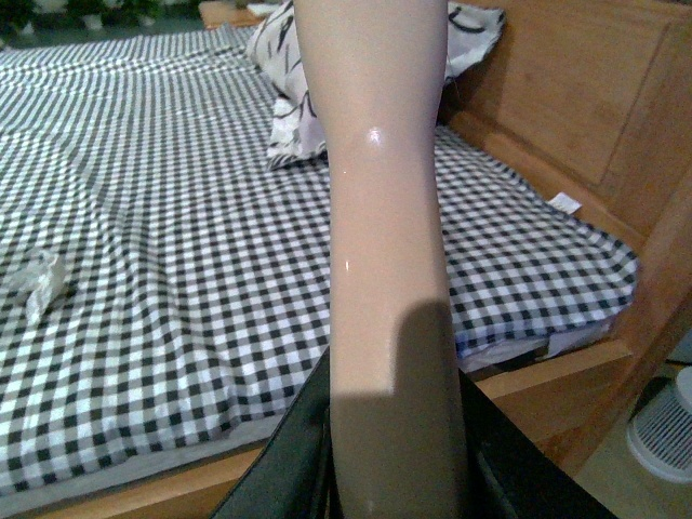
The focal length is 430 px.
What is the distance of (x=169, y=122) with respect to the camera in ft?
2.729

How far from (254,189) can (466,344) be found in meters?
0.373

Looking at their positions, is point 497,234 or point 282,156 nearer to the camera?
point 497,234

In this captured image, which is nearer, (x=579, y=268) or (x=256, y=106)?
(x=579, y=268)

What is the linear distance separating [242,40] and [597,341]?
4.004 ft

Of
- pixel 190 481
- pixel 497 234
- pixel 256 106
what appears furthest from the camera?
pixel 256 106

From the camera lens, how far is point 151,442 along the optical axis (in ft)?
1.195

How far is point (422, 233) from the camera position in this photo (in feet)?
0.269

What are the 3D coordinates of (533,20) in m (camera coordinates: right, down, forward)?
(0.251, -0.326, 0.568)

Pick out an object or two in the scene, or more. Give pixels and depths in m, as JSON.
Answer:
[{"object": "white fan", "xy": [662, 427], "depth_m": 0.794}, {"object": "beige brush handle", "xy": [380, 194], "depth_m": 0.085}]

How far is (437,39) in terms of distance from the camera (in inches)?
3.93

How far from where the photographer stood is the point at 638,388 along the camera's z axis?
22.08 inches

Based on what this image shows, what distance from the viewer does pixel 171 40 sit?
4.229 ft

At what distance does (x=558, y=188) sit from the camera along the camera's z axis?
1.916 feet

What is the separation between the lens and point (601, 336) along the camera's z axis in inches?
20.07

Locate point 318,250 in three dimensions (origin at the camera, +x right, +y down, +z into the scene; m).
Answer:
(-0.032, -0.017, 0.517)

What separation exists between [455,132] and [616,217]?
1.161 feet

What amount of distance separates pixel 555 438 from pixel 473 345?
36.7cm
